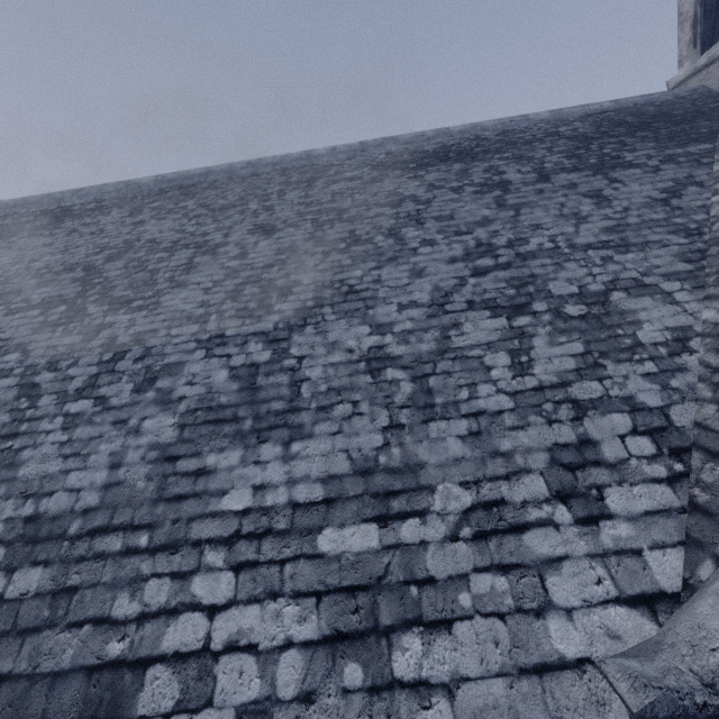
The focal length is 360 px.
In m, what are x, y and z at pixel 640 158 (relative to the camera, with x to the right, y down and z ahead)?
(4.85, -3.46, 6.20)

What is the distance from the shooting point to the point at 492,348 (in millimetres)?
4195

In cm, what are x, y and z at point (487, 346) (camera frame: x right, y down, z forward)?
(150, -15, 422)

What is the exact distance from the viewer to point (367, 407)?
12.9ft

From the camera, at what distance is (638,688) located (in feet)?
7.02

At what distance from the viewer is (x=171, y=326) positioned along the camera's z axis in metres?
5.00

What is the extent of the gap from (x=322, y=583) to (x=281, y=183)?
7.14 metres

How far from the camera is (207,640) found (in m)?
2.84

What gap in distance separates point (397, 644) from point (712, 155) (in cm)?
860

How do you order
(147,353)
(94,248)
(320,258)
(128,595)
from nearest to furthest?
1. (128,595)
2. (147,353)
3. (320,258)
4. (94,248)

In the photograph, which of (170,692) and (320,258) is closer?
(170,692)

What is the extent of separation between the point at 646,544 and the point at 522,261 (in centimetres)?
355

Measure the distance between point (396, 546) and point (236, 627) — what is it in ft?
4.66

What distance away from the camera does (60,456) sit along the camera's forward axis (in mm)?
3961

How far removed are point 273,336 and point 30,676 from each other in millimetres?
3658

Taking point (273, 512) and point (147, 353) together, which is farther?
point (147, 353)

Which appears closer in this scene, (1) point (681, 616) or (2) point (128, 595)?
(1) point (681, 616)

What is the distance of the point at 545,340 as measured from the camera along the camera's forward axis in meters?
4.18

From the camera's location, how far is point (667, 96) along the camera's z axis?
7.54 m

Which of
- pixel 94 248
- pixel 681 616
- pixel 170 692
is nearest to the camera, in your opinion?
pixel 681 616

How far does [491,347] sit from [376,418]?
1606mm

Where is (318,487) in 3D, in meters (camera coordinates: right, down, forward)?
(-0.39, 1.23, 3.46)

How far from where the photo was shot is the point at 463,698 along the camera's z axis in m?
2.48
